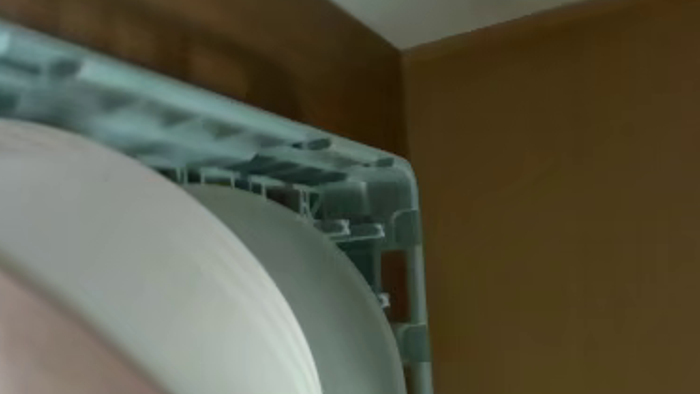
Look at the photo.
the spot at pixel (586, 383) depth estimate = 61.7 cm
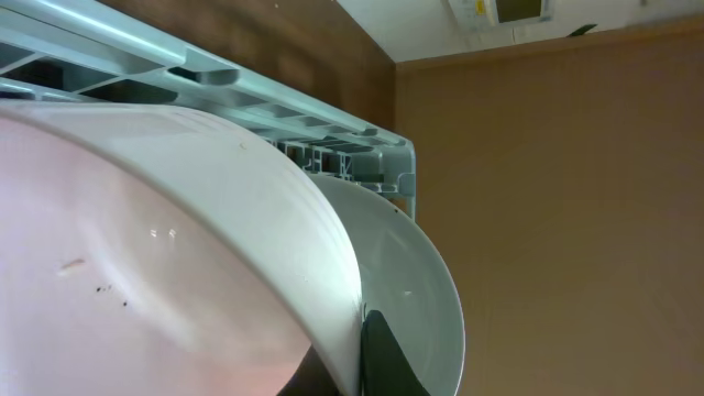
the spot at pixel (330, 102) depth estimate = 46.9 cm
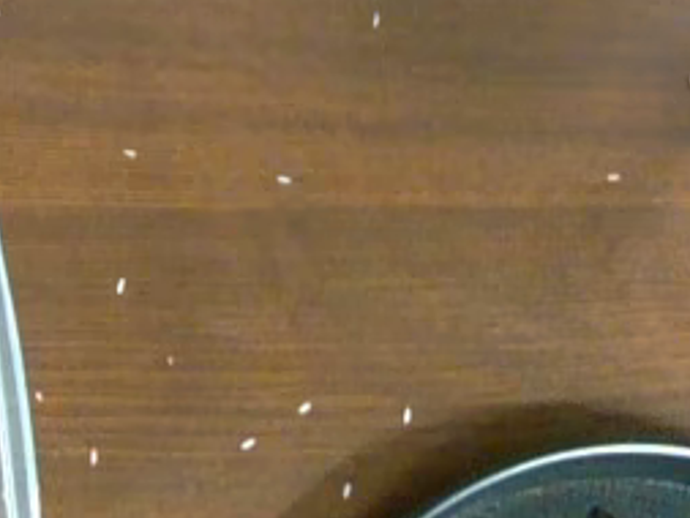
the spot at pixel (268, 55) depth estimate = 40.7 cm
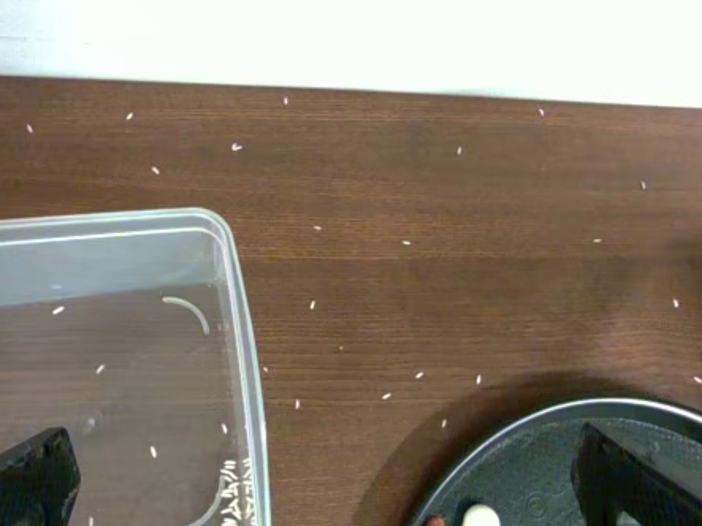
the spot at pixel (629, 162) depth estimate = 46.1 cm
